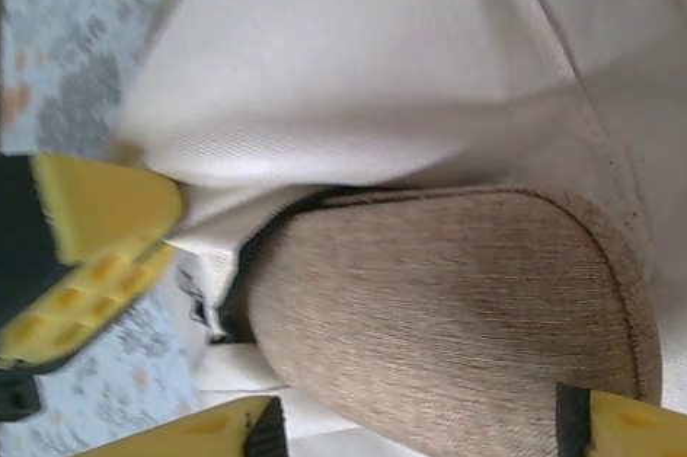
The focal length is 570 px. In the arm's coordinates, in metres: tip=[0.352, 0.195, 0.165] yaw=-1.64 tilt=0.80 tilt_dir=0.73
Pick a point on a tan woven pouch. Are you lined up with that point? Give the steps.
Tan woven pouch: pixel (441, 320)
Where the gripper would land if lowered straight down: (519, 379)
Gap right in the picture: about -0.018 m
Gap up in the picture: about 0.011 m
Picture right, in the arm's axes = (cos(yaw), sin(yaw)) = (cos(-1.64), sin(-1.64)) = (-0.069, -0.998)
Picture up, in the arm's axes = (-sin(yaw), cos(yaw)) = (0.998, -0.069)
Move = gap right * picture right + gap up * picture up = -0.018 * (-0.069, -0.998) + 0.011 * (0.998, -0.069) = (0.012, 0.017) m
New position = tip + move = (0.352, 0.195) + (0.012, 0.017) = (0.364, 0.212) m
Length of the move = sqrt(0.012^2 + 0.017^2) = 0.021 m
Lined up (within 0.02 m)? 0.021 >= 0.02, so no
